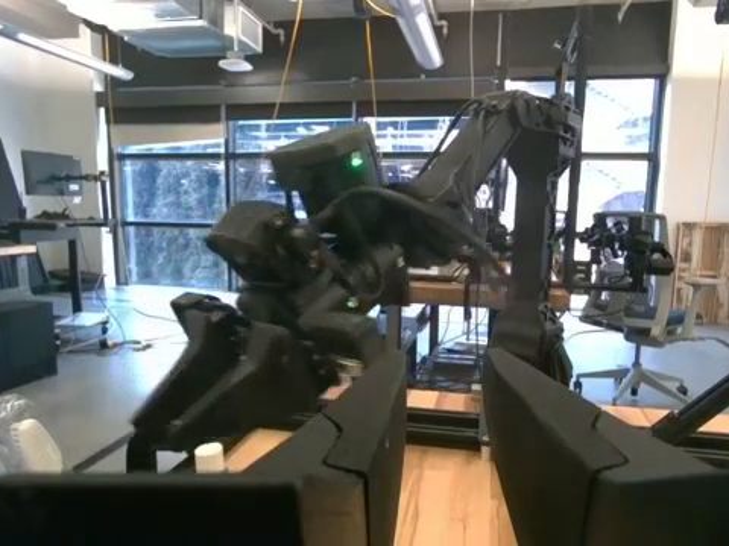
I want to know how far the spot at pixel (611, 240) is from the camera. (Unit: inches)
That's 79.1 inches.
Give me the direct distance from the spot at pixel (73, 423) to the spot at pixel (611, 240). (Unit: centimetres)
The distance is about 285.9 centimetres.
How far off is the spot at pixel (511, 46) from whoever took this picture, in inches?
Roughly 166.2 inches.
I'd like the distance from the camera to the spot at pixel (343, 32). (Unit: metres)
About 4.660 metres from the camera.
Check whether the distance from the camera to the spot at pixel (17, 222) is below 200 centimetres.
No.
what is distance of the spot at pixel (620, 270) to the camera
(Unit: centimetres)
The camera is 194.5 centimetres from the spot at pixel (620, 270).
